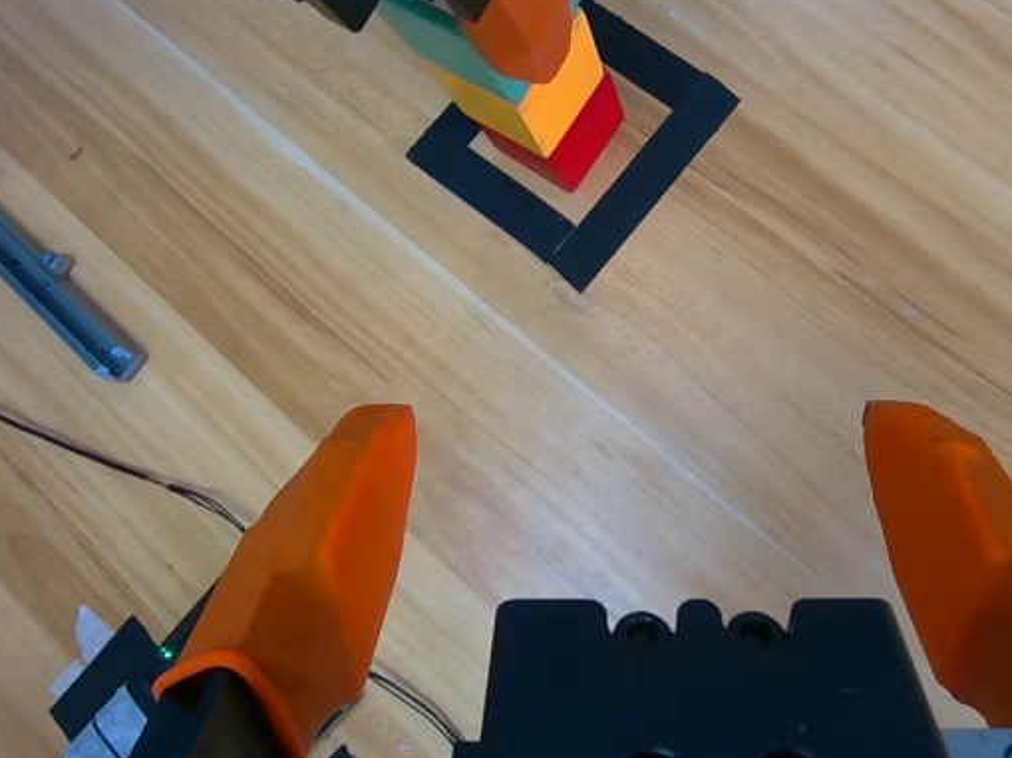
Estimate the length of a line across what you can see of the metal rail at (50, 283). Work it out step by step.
True size ≈ 2.6 cm
Edge pixels: (28, 306), (71, 264)
Apparent size = √((71 - 28)² + (306 - 264)²) = 60 px
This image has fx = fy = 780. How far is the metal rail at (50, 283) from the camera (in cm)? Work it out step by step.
Depth = focal length · true size / apparent size = 780 · 2.6 / 60 = 33.8 cm
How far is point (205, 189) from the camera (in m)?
0.353
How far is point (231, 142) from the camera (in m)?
0.354
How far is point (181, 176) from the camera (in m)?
0.356
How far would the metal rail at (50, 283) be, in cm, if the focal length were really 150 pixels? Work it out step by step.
Depth = focal length · true size / apparent size = 150 · 2.6 / 60 = 6.5 cm
